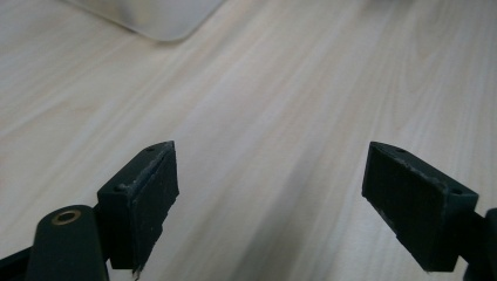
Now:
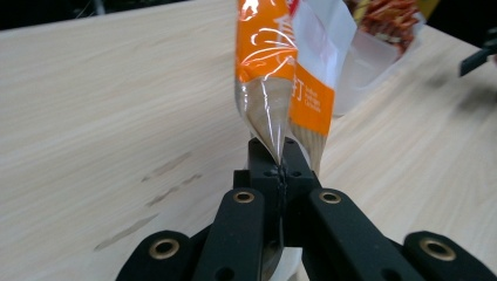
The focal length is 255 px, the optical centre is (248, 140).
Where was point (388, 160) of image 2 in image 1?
[261, 97]
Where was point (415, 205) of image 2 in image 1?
[301, 165]
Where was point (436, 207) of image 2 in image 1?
[335, 157]
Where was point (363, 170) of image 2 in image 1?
[217, 127]
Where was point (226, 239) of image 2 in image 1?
on the gripper
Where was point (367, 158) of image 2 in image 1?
[224, 104]
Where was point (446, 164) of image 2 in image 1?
[351, 77]
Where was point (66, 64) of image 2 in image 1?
out of view
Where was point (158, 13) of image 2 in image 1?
out of view
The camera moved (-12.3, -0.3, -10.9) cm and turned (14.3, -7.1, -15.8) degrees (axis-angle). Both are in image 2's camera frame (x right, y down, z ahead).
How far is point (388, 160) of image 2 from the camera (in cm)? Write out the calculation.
Same point in image 1: (261, 97)
Lens distortion: small
With the camera's turn undone = (261, 97) rotated by (-14.3, 7.1, 15.8) degrees = (295, 170)
Disparity in x = 295 − 388 = -93 px
Pixels from centre = 295 − 248 = 47 px
Depth = (focal length × move right − pixels from centre × move ahead) / disparity = (255 × (-12.3) − 47 × (-10.9)) / (-93) = (-3136.5 − (-512.3)) / (-93) = -2624.2 / (-93) = 28.2 cm
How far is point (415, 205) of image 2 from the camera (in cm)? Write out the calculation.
Same point in image 1: (301, 165)
Lens distortion: small
With the camera's turn undone = (301, 165) rotated by (-14.3, 7.1, 15.8) degrees = (320, 254)
Disparity in x = 320 − 415 = -95 px
Pixels from centre = 320 − 248 = 72 px
Depth = (focal length × move right − pixels from centre × move ahead) / disparity = (255 × (-12.3) − 72 × (-10.9)) / (-95) = (-3136.5 − (-784.8)) / (-95) = -2351.7 / (-95) = 24.8 cm
